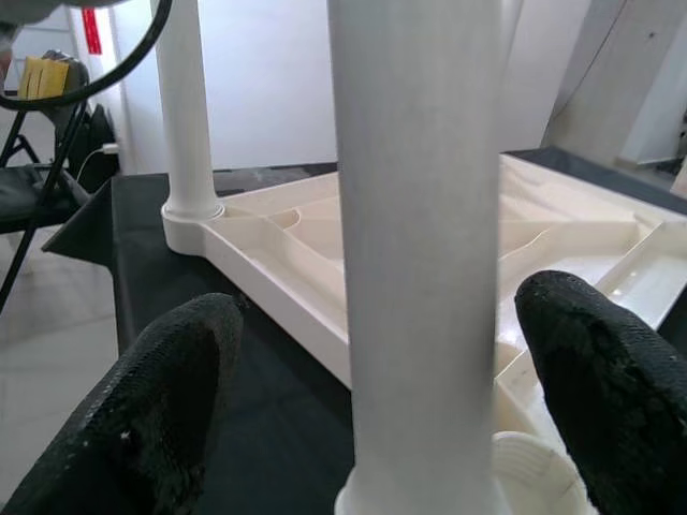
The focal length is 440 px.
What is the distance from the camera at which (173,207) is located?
1.219 ft

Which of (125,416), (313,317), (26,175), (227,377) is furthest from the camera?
(26,175)

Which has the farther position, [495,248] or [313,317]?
[313,317]

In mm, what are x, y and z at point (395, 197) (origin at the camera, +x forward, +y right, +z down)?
(88, 12, -11)

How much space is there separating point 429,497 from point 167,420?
66mm

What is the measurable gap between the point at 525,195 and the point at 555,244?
115 millimetres

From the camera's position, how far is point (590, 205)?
0.48 metres

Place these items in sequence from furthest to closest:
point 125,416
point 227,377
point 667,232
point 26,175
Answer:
point 26,175 → point 667,232 → point 227,377 → point 125,416

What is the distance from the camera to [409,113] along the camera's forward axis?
0.09 m

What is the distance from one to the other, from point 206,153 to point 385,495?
0.35 metres

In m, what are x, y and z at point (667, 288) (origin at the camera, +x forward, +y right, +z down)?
(0.369, 0.282, 0.029)

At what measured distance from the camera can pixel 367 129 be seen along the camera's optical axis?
0.292ft

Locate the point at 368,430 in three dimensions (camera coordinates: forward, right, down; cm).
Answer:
(10.4, 0.7, 4.3)

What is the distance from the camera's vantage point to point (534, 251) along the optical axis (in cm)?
39.4

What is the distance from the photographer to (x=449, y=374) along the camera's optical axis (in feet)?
0.31

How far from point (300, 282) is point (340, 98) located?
26.0 centimetres

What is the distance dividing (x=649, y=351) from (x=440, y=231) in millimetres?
41

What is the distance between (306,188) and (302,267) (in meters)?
0.10

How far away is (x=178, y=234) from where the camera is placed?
1.224ft

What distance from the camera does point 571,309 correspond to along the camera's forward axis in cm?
7.8

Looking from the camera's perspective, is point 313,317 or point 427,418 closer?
point 427,418

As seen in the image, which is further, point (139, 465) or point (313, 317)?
point (313, 317)

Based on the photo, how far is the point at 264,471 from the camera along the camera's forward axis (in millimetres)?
217
